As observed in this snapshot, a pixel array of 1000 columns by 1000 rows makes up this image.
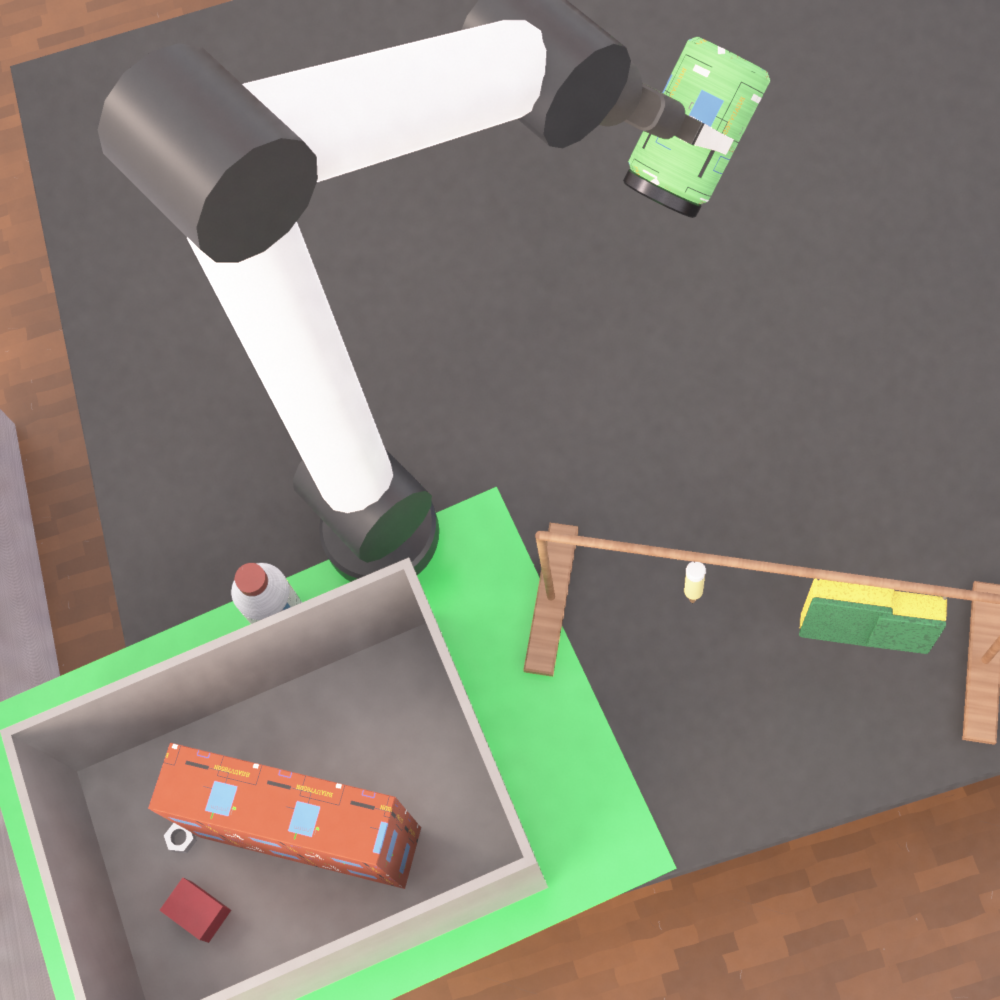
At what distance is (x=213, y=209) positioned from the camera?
0.864 metres

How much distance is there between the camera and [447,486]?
1548 millimetres

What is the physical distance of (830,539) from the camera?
58.62 inches

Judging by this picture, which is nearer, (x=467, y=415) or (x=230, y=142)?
(x=230, y=142)

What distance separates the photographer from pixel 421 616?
1467 millimetres

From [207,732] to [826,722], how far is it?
61.6 centimetres

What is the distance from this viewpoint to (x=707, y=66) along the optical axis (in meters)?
1.325

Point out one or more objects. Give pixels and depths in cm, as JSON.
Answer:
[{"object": "jar", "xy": [711, 100], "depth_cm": 133.0}]

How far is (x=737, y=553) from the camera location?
4.896 ft

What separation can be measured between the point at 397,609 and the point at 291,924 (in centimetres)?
31.6

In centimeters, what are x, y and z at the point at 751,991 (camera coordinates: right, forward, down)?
(37.0, 213.6, 72.2)

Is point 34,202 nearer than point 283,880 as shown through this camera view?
No

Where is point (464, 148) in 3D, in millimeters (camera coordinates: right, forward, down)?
(-42, 1707, -413)

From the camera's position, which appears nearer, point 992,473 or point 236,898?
point 236,898

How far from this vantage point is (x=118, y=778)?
4.783 ft

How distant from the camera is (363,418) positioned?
124.2 cm

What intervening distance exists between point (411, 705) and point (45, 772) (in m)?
0.354

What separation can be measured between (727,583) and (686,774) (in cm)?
20.1
